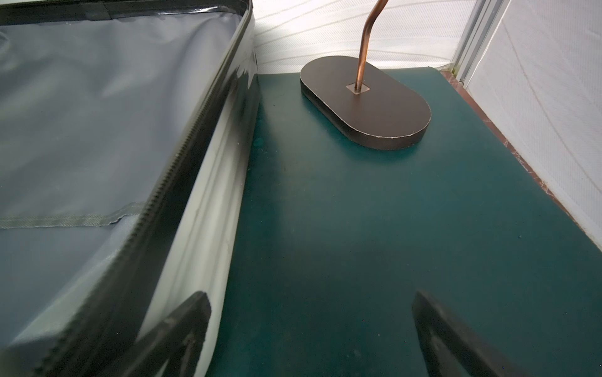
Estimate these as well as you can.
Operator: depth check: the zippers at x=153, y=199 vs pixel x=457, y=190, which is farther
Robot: pixel x=457, y=190
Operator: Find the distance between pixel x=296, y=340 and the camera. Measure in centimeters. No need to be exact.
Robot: Roughly 15cm from the viewpoint.
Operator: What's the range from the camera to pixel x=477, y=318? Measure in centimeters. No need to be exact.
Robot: About 15cm.
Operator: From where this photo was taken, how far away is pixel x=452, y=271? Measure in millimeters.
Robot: 170mm, roughly.
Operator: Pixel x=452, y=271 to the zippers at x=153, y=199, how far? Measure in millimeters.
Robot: Just about 209mm.
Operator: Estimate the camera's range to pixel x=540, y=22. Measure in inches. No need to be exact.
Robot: Close to 11in.
